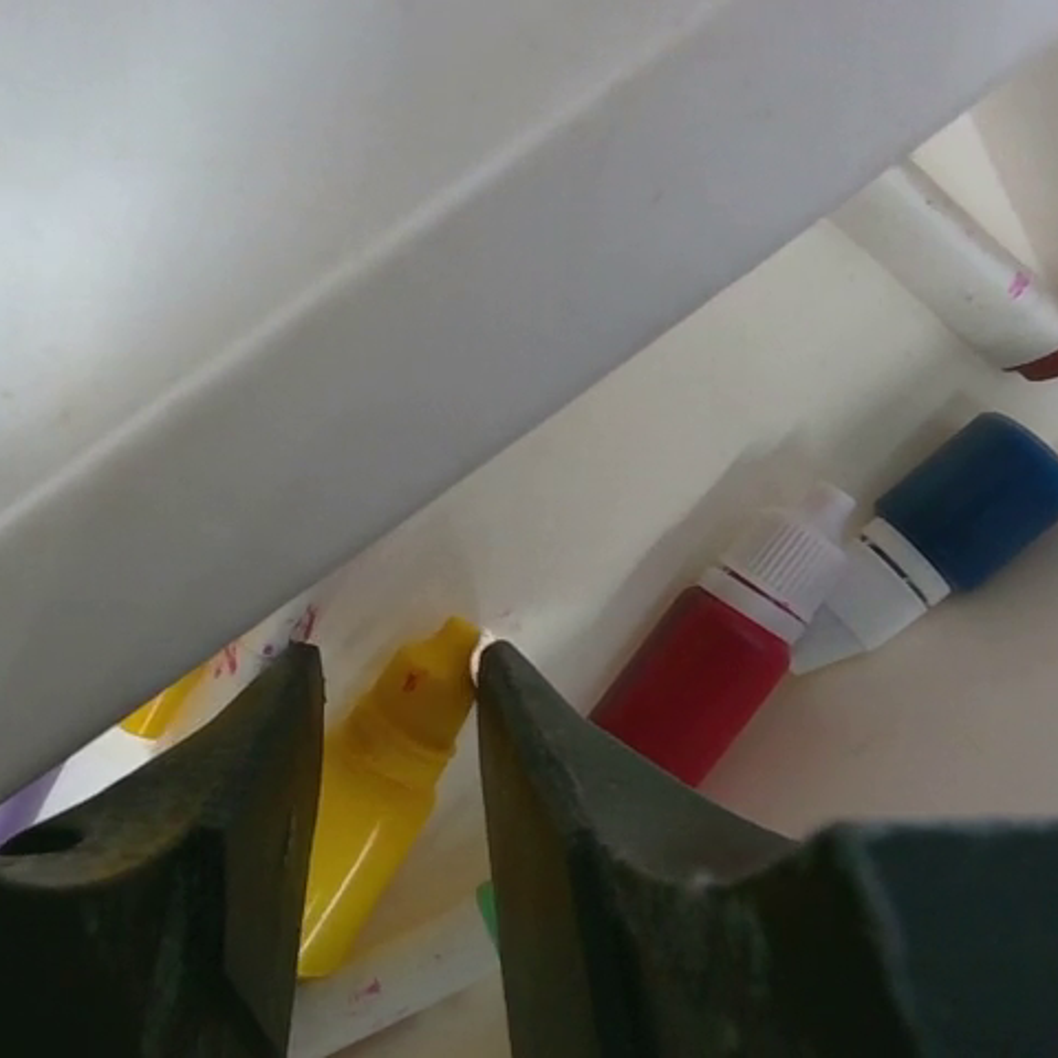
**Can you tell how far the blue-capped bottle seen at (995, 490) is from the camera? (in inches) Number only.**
5.7

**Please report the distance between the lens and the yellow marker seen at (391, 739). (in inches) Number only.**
5.8

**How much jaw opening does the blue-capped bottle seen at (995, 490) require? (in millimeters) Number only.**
18

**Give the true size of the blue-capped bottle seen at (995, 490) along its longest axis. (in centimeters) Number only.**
4.9

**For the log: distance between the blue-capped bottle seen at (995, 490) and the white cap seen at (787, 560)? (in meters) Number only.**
0.033

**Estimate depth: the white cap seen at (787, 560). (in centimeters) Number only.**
14.8

